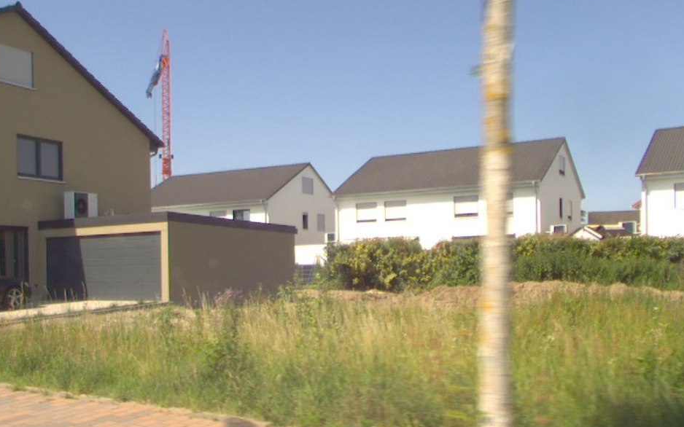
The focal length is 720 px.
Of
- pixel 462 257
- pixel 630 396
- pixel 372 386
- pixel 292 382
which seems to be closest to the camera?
pixel 630 396

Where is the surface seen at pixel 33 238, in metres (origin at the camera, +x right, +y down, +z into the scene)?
(-10.16, 0.78, 22.80)

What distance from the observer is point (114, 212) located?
85.9 feet

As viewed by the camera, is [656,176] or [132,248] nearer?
[132,248]

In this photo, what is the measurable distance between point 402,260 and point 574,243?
7.76 meters

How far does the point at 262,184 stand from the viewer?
5641 centimetres

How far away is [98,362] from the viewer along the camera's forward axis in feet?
27.6

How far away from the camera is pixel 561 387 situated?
6264mm

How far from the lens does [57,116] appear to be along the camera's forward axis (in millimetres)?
24054

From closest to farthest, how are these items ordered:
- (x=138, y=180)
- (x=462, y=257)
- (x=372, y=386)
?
(x=372, y=386), (x=138, y=180), (x=462, y=257)

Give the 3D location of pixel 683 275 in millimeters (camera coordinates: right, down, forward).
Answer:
(12448, 2225, 27234)

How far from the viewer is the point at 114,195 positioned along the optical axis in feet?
86.3

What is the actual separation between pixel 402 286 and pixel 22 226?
1825 centimetres

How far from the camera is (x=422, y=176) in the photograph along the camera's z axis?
163ft

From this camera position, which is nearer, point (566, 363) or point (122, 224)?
point (566, 363)

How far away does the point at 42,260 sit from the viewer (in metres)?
22.9

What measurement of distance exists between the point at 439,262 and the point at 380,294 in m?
3.80

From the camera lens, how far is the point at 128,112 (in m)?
26.9

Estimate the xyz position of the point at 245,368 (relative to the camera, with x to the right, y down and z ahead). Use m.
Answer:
(-1.03, 1.59, 7.49)

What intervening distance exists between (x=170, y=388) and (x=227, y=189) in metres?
50.7

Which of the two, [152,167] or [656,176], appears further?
[656,176]

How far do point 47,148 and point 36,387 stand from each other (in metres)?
17.7

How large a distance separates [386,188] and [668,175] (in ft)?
55.5
